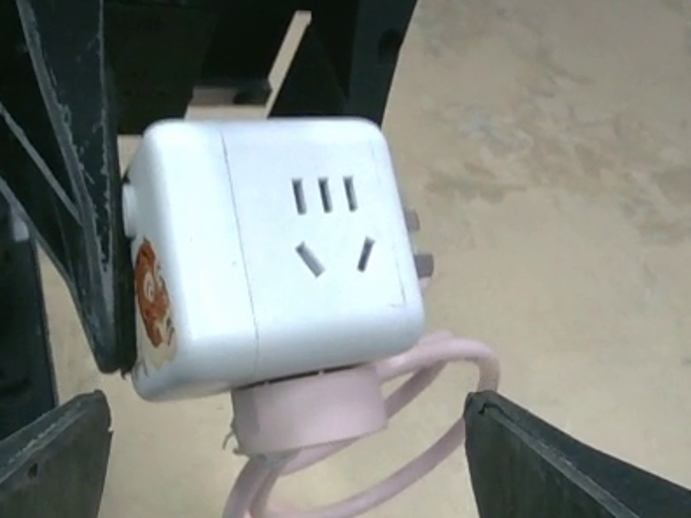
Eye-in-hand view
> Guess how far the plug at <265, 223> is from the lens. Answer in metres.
0.16 metres
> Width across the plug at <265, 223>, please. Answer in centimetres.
6 centimetres
